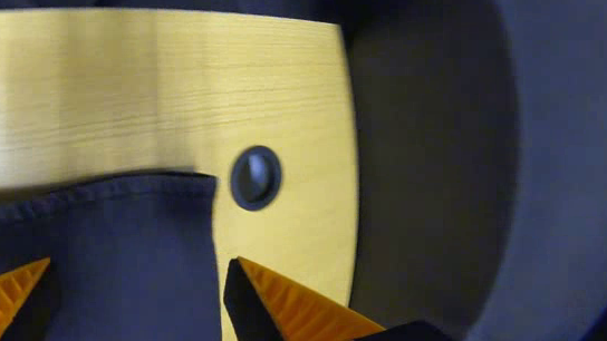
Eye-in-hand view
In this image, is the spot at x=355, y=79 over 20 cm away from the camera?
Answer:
Yep.
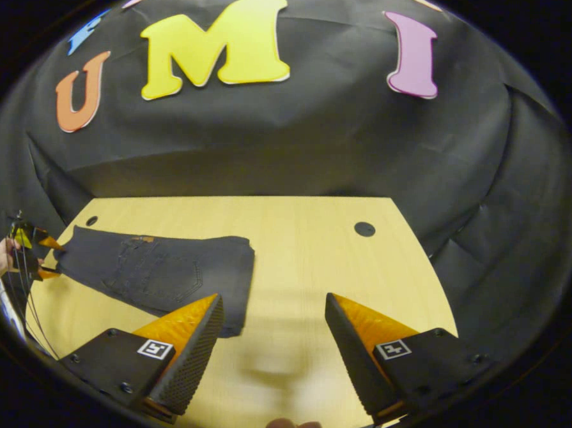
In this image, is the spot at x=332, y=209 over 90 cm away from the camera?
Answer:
Nope.
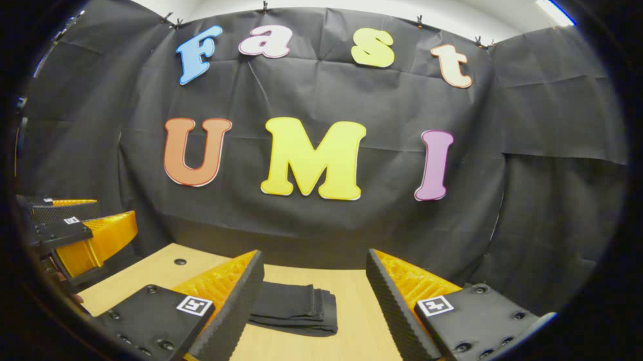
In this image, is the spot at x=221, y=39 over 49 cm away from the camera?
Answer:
Yep.
